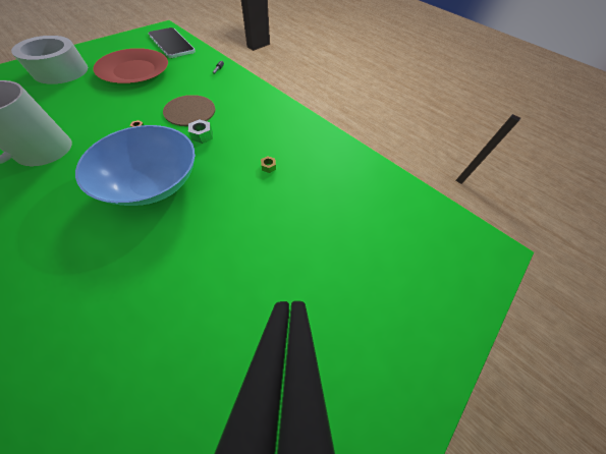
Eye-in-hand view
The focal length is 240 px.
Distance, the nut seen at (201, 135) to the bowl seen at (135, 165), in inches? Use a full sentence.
Between the nut seen at (201, 135) and the bowl seen at (135, 165), the distance is 4.8in.
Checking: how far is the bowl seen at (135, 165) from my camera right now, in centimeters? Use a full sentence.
Measured from the camera, the bowl seen at (135, 165) is 43.0cm away.
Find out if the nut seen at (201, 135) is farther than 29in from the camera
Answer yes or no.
No
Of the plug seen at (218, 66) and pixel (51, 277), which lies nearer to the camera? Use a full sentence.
Checking the plug seen at (218, 66) against pixel (51, 277), the one with less depth is pixel (51, 277).
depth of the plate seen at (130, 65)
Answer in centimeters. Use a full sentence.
From the viewpoint of this photo, the plate seen at (130, 65) is 59.3cm away.
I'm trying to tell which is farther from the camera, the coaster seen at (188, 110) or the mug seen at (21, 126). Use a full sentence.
Between the coaster seen at (188, 110) and the mug seen at (21, 126), the greater distance from the camera belongs to the coaster.
